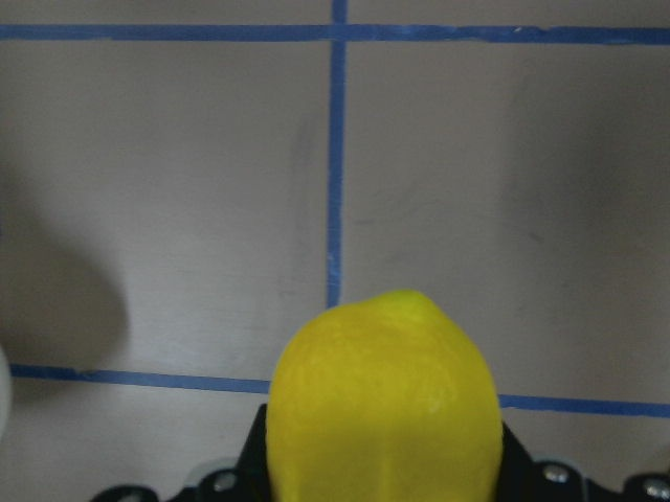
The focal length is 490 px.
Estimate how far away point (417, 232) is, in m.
0.320
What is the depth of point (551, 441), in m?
0.334
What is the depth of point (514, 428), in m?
0.335
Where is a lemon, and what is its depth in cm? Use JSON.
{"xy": [384, 410], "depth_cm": 11.7}
